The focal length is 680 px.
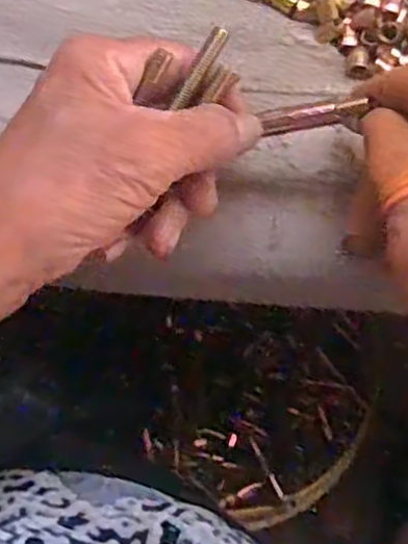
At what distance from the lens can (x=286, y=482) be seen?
51.0 centimetres

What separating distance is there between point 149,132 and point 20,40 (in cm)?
11.9

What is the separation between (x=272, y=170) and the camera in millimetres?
290

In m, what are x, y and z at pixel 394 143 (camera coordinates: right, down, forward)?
(0.068, -0.046, 0.237)

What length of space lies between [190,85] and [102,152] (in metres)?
0.05

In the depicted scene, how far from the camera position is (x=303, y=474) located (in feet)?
1.69

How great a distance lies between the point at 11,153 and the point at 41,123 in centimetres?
1.3

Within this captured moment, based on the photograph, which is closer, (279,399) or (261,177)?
(261,177)

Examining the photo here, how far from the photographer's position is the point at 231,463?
1.636ft

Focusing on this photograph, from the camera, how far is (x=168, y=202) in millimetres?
255

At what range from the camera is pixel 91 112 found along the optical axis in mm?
218

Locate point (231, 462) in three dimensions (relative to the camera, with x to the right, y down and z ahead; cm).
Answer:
(1.9, 12.8, 49.9)

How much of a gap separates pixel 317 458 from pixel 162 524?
222 mm

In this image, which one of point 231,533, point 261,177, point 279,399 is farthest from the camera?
point 279,399

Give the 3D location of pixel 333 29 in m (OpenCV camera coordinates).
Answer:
(0.059, -0.109, 0.295)

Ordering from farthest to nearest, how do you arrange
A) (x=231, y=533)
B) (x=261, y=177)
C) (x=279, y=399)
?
1. (x=279, y=399)
2. (x=231, y=533)
3. (x=261, y=177)

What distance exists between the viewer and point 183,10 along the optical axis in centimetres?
30.3

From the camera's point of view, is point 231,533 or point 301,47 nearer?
point 301,47

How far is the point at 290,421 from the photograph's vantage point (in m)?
0.51

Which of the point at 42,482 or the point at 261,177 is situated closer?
the point at 261,177

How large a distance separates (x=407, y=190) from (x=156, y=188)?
3.38 inches

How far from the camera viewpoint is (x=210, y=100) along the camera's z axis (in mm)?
244
